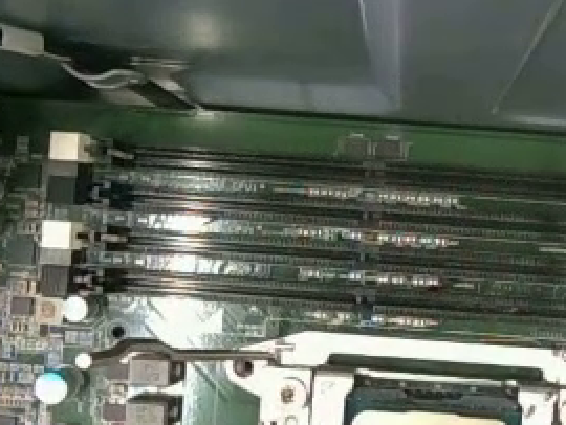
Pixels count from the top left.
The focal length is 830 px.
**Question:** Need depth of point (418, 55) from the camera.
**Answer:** 14.8 cm.

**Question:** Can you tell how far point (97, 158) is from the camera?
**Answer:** That's 20.4 cm.

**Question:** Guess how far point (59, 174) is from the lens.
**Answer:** Around 20.1 cm.

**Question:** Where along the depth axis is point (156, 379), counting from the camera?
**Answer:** Approximately 20.6 cm.

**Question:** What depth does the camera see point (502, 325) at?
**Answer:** I'd say 19.9 cm.

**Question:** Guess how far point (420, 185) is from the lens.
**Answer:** The depth is 20.4 cm.

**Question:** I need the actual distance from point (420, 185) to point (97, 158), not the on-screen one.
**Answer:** Looks like 7.7 cm.

